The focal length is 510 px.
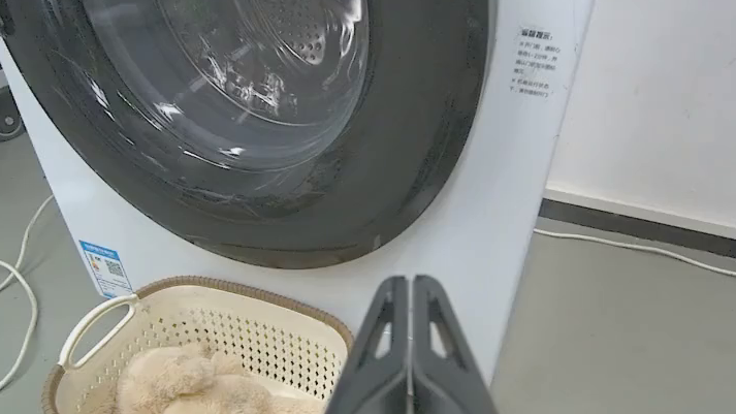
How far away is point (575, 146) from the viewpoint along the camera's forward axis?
0.947 m

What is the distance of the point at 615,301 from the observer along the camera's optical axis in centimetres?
84.1

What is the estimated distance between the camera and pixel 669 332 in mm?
781

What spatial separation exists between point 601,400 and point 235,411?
49.5 centimetres

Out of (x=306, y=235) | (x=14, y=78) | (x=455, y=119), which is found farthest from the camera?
(x=14, y=78)

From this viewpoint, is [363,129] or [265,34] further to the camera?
[265,34]

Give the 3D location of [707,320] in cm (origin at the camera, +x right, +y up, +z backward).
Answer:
(56.9, -18.7, -80.0)

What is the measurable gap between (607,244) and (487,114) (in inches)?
27.45

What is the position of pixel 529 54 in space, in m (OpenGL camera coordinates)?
(0.117, 0.111, -0.376)

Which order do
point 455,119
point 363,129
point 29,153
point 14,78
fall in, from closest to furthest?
point 455,119 → point 363,129 → point 14,78 → point 29,153

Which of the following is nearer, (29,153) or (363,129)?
(363,129)

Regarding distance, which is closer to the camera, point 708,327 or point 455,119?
point 455,119

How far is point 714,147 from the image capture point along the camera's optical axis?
85.3 centimetres

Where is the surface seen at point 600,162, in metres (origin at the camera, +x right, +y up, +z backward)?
(0.435, 0.084, -0.943)

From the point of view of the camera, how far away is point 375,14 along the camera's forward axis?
1.249ft

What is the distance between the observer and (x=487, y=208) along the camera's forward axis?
1.487ft

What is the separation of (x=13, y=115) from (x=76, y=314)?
779mm

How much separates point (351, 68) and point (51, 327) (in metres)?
0.646

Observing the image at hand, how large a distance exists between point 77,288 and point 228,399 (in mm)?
464

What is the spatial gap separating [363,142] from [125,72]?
0.287 m

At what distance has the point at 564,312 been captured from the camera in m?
0.821

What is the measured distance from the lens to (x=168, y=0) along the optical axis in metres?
0.539

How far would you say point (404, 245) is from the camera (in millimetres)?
514
